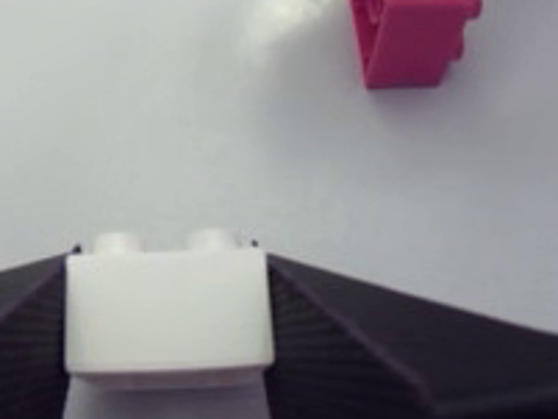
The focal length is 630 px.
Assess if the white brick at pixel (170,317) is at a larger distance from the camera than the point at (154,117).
No.

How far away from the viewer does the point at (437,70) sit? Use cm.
The point at (437,70) sits about 14.3 cm away.

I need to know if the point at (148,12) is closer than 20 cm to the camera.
Yes.

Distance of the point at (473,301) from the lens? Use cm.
That's 13.0 cm.

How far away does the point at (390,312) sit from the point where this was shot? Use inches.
Its depth is about 3.0 in.

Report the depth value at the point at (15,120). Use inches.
I'd estimate 5.6 in.

